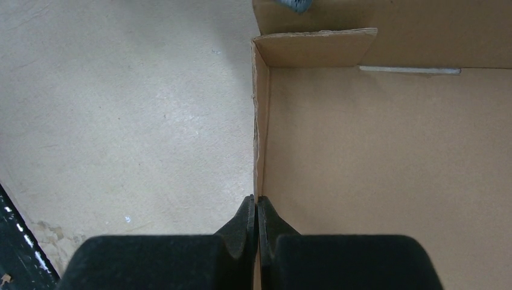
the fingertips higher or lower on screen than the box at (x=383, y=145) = lower
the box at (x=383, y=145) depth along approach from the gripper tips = 3.7 cm
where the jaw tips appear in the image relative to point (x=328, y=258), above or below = above
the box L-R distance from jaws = right: 8.3 cm
